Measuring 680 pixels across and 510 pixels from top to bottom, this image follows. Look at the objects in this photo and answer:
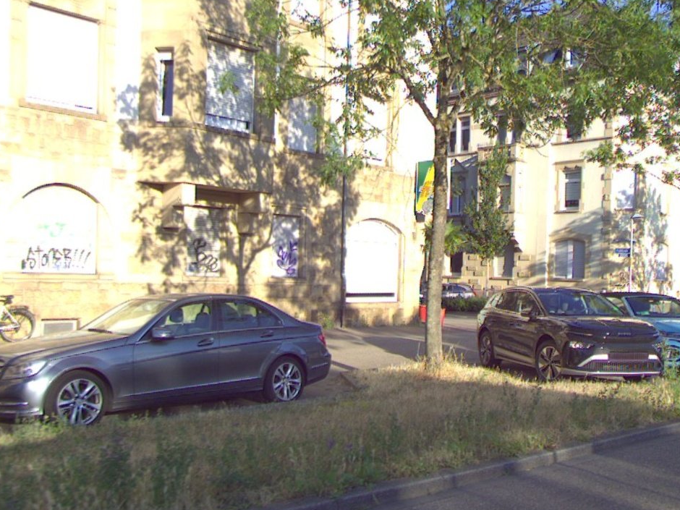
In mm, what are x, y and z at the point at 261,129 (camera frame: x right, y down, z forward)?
(-1990, -3043, 18362)

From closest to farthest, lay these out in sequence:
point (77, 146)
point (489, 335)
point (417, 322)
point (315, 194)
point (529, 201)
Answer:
point (489, 335)
point (77, 146)
point (315, 194)
point (417, 322)
point (529, 201)

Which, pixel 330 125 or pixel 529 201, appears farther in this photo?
pixel 529 201

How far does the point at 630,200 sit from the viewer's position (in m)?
36.6

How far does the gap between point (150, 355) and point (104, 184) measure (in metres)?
9.62

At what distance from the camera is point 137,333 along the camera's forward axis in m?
7.92

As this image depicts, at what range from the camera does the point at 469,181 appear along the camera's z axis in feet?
140

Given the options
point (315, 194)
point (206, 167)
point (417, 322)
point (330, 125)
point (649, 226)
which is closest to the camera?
point (330, 125)

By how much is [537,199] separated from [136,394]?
34.2 metres

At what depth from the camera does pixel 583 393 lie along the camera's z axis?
8.71m

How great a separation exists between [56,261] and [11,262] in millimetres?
1023

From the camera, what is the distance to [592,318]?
11.5 meters

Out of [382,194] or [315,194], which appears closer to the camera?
[315,194]

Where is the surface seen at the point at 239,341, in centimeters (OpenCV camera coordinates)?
(-123, 103, 875)

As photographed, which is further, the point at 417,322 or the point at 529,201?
the point at 529,201

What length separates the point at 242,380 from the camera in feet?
28.9

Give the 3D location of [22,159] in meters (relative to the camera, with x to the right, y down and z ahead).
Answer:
(-6.73, -1.95, 15.33)

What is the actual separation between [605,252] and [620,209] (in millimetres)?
2202

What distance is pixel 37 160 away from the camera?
1554 cm

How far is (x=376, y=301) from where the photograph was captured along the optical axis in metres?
22.8

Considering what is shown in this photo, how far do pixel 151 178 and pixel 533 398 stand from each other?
11637 millimetres

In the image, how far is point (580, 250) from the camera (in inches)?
1490

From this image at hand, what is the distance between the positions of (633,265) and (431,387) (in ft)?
82.7
